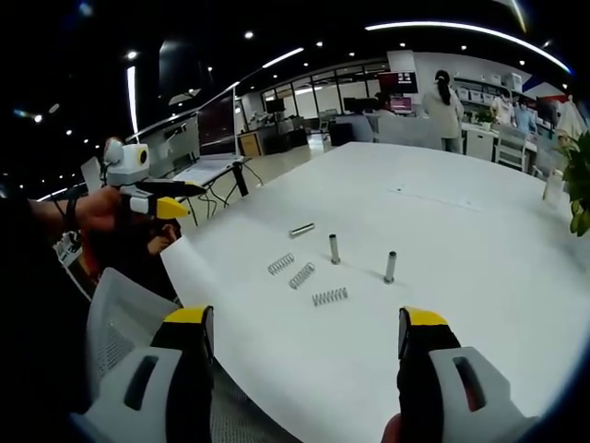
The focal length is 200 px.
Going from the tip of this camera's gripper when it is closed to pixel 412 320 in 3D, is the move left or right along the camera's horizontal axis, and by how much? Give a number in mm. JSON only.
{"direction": "right", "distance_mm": 57}

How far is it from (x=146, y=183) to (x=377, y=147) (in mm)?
1066

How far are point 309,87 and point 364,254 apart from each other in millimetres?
6190

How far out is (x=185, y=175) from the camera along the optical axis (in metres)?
0.625

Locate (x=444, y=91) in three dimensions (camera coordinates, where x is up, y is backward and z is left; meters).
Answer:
(1.498, -1.350, -1.592)

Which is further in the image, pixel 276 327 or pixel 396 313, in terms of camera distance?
pixel 276 327

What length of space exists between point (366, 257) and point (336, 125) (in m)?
4.771

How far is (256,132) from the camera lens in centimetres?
458.0

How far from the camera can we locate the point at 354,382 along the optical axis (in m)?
0.167

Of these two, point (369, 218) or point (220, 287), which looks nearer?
point (220, 287)

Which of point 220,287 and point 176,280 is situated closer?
point 220,287

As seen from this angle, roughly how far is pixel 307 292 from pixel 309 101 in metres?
6.153

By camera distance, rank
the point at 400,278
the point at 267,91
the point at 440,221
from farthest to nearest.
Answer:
the point at 267,91 > the point at 440,221 > the point at 400,278

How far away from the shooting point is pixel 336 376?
179 mm

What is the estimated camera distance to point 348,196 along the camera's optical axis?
0.543m

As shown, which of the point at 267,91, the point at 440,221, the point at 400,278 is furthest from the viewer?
the point at 267,91

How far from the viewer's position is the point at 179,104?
4105 millimetres

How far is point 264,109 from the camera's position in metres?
5.098

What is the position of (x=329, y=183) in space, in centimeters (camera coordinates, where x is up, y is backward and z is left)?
(14.4, -64.8, -9.1)

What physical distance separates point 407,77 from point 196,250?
3.362m

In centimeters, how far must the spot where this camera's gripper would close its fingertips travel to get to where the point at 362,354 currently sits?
14.0

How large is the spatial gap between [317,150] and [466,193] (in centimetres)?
413.5

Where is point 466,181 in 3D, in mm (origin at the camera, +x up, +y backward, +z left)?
(155, -494, -572)

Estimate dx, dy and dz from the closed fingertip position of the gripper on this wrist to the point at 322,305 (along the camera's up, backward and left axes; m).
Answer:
(-0.058, -0.147, -0.025)

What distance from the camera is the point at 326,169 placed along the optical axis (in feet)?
2.536

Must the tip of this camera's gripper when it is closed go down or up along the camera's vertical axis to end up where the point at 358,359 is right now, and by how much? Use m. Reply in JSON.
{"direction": "down", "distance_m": 0.103}

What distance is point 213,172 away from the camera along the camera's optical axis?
549mm
